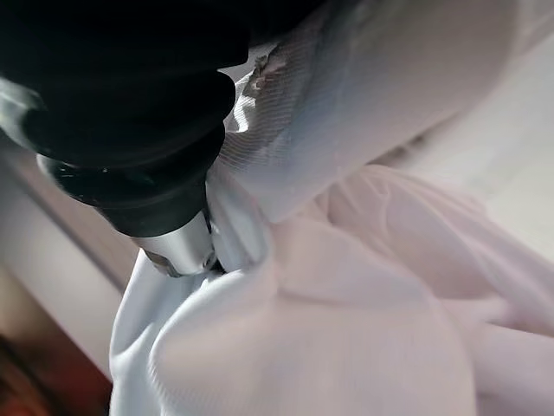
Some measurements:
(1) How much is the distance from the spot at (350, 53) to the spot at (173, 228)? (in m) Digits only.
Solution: 0.070
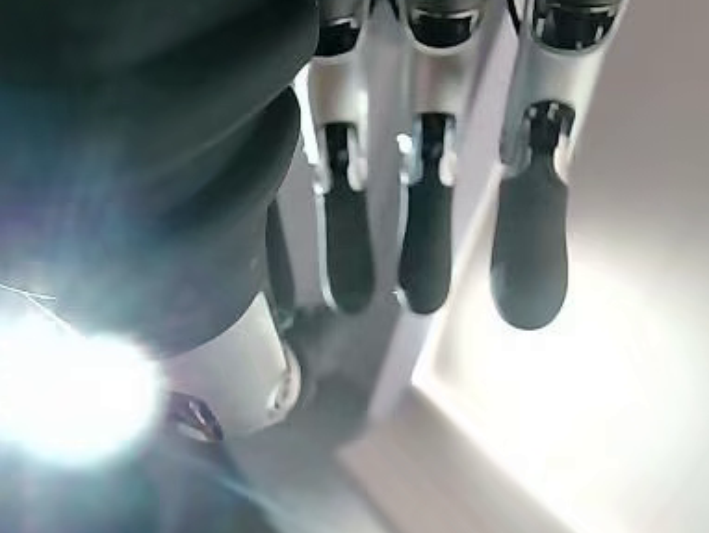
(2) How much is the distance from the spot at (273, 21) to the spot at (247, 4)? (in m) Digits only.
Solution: 0.004
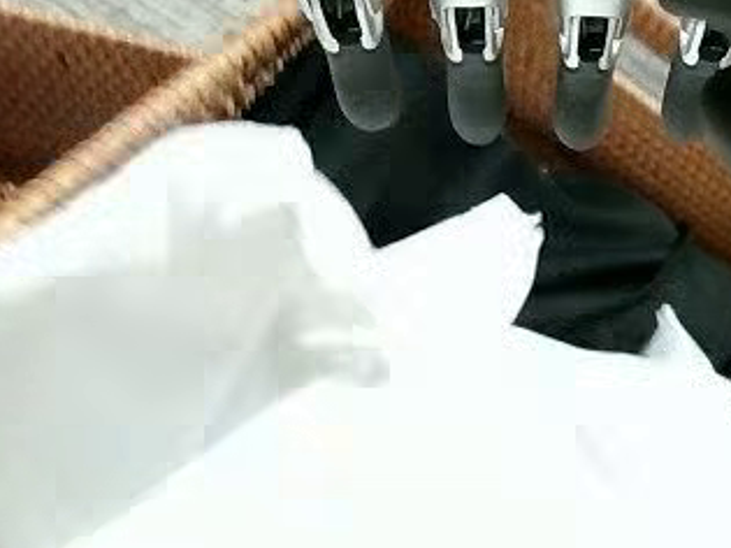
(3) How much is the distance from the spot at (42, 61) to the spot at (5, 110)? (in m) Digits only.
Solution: 0.039
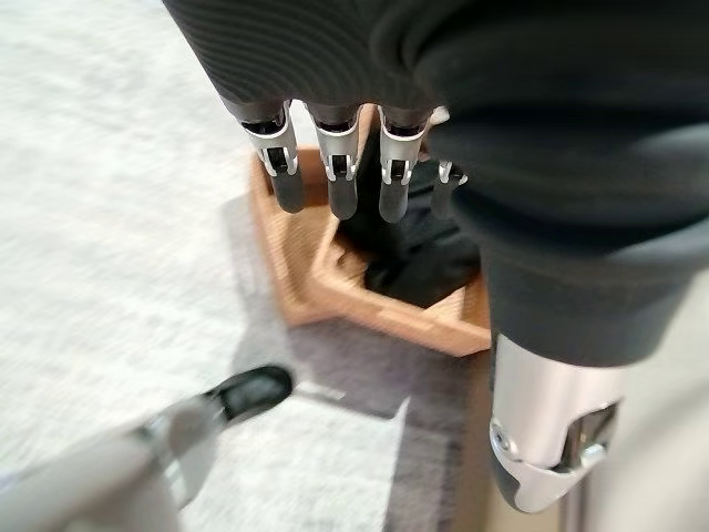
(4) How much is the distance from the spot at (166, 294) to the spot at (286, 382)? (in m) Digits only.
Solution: 0.239
